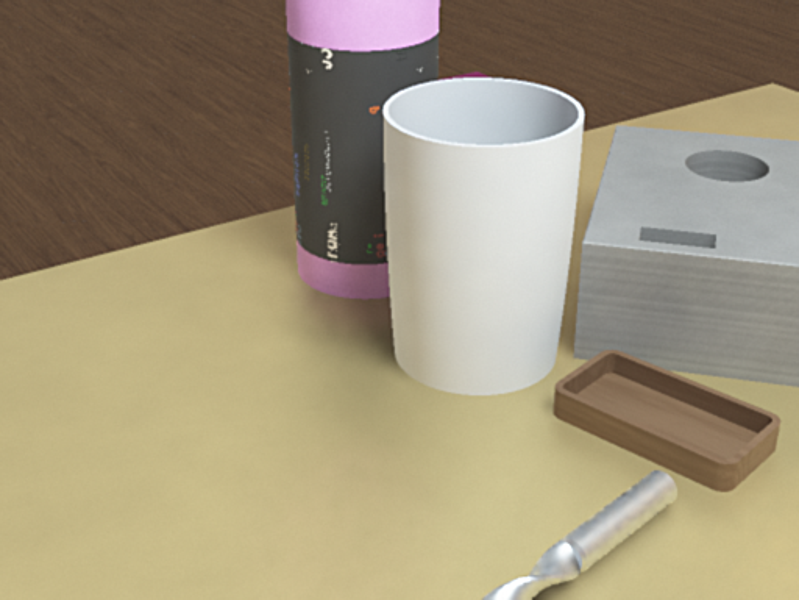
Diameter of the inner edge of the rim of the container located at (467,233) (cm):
6.3
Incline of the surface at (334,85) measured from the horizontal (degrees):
90
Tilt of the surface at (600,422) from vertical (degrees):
0
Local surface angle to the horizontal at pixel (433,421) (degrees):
0
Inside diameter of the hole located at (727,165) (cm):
3.2
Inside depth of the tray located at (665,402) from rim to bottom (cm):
0.8
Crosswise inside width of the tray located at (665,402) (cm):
3.1
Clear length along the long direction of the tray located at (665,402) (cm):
6.2
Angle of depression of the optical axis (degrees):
29
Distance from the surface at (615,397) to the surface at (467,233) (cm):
8.0
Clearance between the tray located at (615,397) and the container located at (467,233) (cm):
1.4
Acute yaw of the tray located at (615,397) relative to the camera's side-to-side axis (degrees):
42
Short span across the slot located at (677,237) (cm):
1.1
